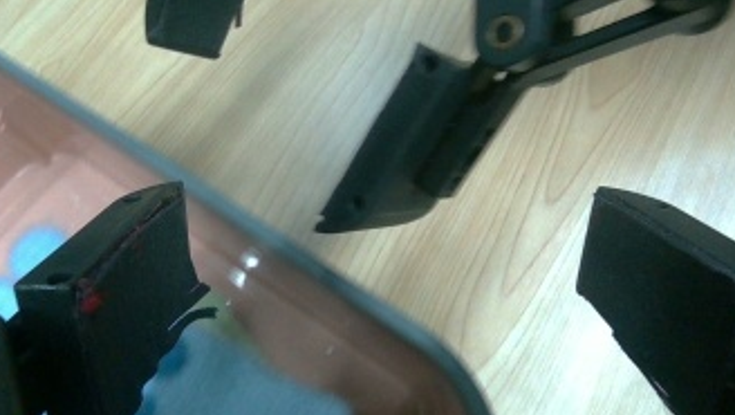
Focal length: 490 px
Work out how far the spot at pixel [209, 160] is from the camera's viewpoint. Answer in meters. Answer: Approximately 0.247 meters
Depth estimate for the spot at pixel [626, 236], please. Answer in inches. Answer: Approximately 3.5 inches
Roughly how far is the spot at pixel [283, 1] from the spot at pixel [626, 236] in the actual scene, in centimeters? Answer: Approximately 25.3 centimeters
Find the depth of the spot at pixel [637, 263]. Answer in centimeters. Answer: Approximately 8.5 centimeters
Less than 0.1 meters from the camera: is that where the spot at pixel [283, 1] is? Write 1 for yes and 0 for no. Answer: 0
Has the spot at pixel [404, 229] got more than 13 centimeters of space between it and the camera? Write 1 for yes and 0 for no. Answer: 1
